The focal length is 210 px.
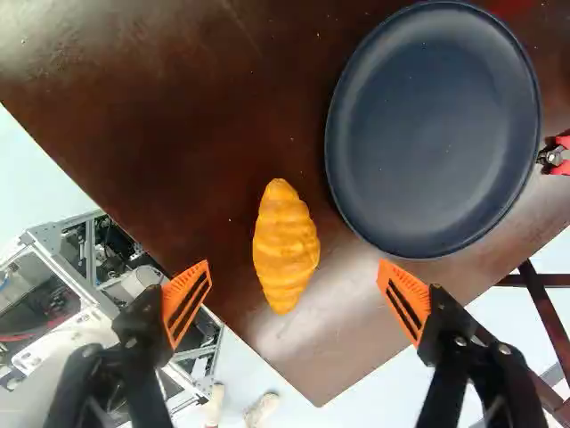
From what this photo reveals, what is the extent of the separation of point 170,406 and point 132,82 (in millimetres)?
752

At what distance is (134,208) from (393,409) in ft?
6.817

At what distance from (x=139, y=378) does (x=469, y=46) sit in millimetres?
371

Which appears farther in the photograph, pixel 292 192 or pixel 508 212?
pixel 508 212

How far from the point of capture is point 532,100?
0.226 metres

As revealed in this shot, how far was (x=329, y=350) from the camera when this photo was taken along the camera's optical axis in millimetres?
295

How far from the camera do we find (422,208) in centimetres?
25.5

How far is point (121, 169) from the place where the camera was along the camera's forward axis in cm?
19.9

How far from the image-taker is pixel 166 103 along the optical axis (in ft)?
0.629

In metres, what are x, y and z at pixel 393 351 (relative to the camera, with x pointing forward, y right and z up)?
(0.312, 0.149, -0.193)

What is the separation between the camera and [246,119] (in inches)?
8.08

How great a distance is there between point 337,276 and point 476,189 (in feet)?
0.669

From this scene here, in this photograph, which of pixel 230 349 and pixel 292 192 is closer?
pixel 292 192

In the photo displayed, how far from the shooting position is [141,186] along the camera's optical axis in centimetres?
20.5

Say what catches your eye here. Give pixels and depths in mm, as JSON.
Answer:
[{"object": "croissant", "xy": [286, 245], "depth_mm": 198}, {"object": "dark blue plate", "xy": [434, 128], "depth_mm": 234}]

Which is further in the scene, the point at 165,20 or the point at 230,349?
the point at 230,349

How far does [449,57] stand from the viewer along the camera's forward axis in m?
0.213

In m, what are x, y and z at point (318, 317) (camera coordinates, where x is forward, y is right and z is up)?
(0.278, 0.033, -0.126)
